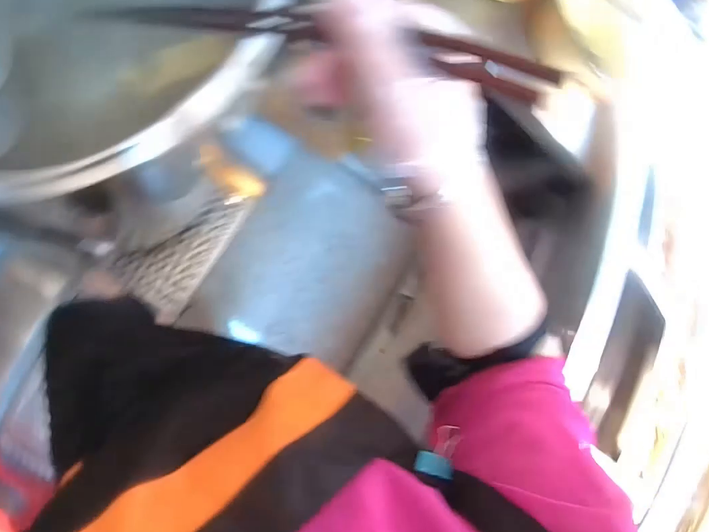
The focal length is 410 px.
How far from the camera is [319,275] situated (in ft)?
4.235

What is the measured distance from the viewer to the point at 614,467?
23.82 inches

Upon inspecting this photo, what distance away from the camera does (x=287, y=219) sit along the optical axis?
131.5 cm

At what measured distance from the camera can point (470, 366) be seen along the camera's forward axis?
0.313 metres

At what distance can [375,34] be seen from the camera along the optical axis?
16.3cm

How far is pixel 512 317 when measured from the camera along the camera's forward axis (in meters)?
0.276

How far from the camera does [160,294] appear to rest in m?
1.061
